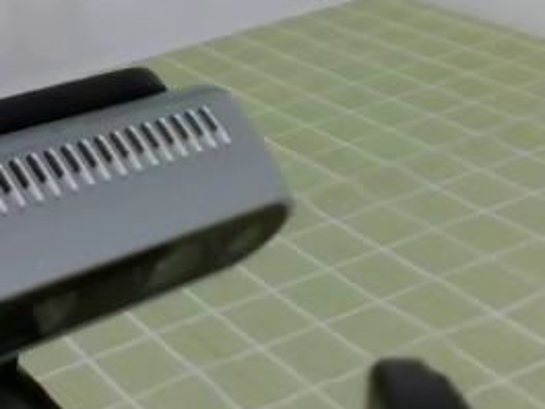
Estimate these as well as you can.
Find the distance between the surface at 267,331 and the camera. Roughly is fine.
669 millimeters
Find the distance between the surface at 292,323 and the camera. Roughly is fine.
678 millimeters
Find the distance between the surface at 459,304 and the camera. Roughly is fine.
691 millimeters
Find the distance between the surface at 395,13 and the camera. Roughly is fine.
1180 millimeters
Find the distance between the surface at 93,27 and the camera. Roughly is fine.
1204 millimeters
